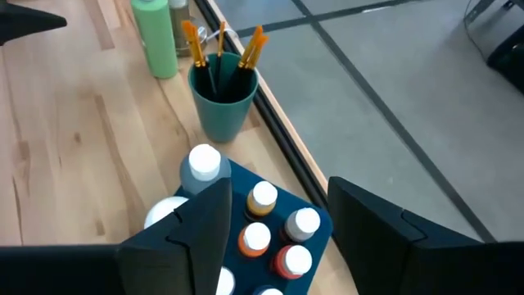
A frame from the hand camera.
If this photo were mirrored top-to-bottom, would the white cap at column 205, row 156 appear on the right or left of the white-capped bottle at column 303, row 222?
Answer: Left
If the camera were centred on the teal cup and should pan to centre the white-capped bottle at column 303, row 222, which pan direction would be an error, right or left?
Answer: Left
